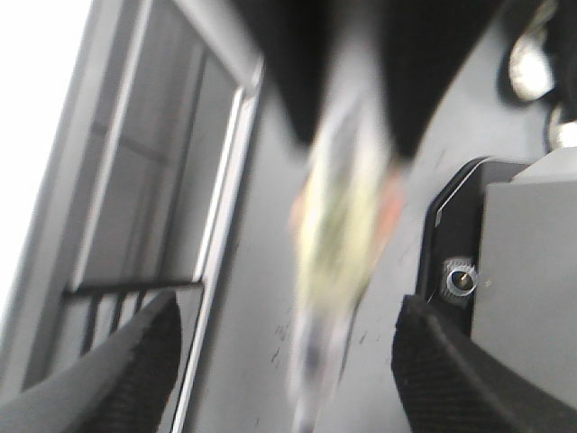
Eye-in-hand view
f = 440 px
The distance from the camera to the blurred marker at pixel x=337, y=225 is 0.092 metres.
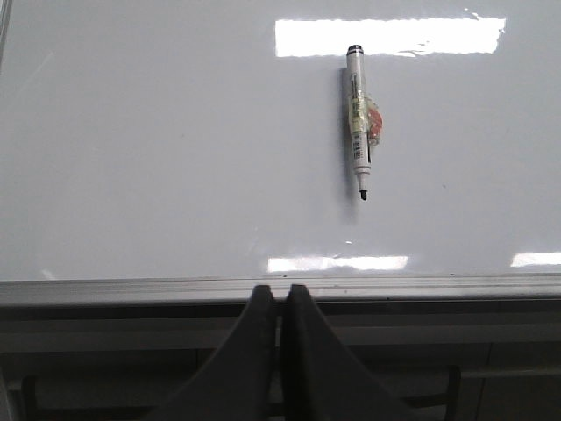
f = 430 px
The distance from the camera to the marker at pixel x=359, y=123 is 0.356 metres.
